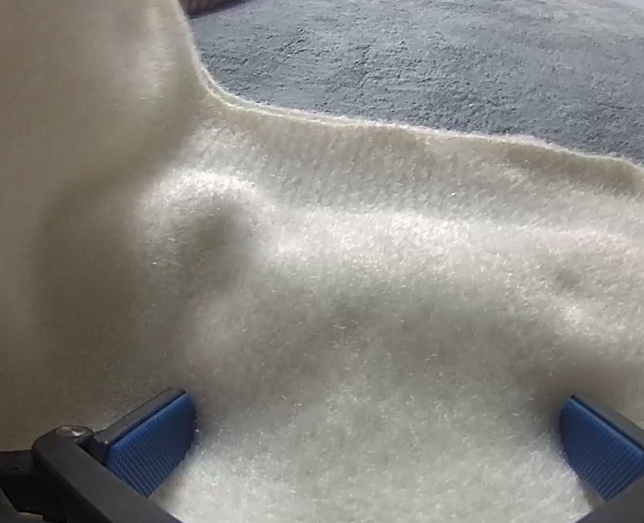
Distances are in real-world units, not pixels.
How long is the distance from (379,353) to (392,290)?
21 mm

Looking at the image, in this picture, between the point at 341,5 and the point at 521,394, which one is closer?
the point at 521,394

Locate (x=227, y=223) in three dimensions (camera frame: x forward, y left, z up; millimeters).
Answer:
(187, 31, 12)

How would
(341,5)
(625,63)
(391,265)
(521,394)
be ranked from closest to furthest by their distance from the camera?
(521,394), (391,265), (625,63), (341,5)

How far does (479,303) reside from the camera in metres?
0.16

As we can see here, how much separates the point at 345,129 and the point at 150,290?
0.396ft

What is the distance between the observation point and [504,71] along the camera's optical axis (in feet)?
1.18

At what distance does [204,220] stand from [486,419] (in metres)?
0.11

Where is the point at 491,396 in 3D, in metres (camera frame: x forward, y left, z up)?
(0.140, -0.044, -0.035)

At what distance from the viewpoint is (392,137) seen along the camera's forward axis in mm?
239

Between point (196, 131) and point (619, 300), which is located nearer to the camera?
point (619, 300)

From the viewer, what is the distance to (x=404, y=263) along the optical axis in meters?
0.17

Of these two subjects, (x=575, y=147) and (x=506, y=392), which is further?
(x=575, y=147)

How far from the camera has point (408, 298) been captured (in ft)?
0.53

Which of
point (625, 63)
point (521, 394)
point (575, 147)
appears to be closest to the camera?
point (521, 394)

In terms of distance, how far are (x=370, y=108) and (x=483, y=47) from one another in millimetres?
147

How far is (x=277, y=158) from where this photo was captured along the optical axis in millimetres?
231

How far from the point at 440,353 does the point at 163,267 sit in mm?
86

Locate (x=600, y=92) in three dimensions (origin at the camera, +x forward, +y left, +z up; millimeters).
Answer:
(344, -188, 117)

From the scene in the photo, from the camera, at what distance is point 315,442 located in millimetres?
135

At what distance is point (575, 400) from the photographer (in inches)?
5.10

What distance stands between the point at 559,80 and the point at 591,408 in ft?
0.99

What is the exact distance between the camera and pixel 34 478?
0.08 m
